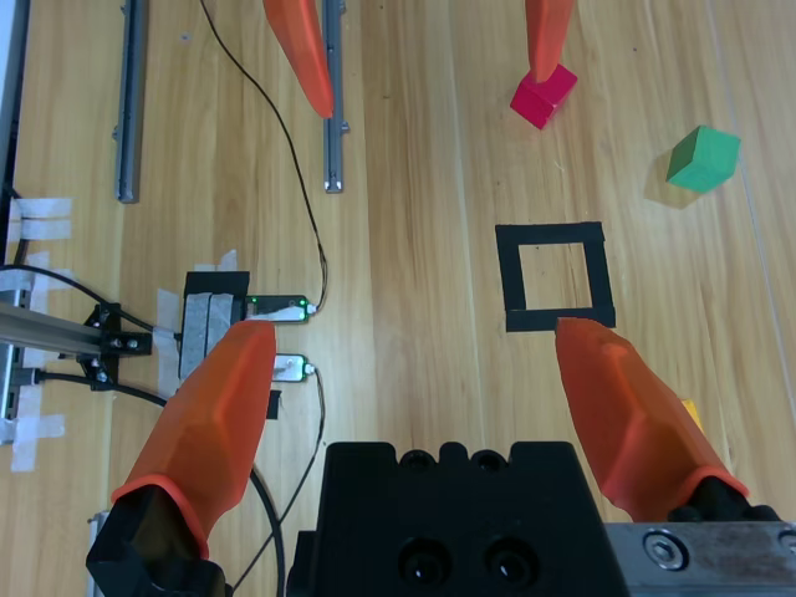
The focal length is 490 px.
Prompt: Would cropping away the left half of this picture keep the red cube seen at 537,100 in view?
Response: Yes

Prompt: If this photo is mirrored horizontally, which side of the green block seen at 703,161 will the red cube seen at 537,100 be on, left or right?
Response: Right

